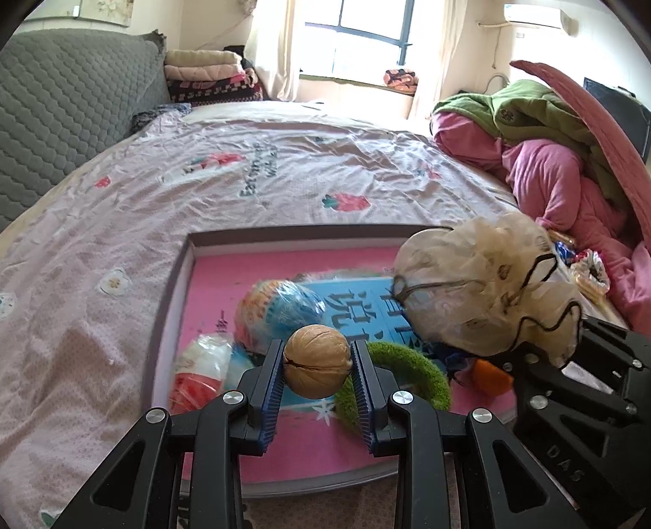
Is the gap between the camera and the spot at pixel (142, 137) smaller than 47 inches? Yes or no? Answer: Yes
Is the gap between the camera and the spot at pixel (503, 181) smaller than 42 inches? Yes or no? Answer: Yes
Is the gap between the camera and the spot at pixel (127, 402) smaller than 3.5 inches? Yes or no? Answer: No
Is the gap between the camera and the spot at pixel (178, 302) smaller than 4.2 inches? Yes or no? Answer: No
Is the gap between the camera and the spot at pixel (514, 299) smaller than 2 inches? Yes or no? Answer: No
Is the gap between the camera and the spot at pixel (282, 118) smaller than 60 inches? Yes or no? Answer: Yes
